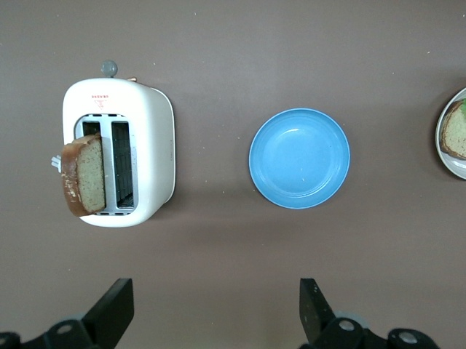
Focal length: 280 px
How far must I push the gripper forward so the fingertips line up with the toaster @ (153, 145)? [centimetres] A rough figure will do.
26 centimetres
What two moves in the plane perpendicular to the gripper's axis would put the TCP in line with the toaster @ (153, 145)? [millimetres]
113 millimetres left, 87 millimetres up
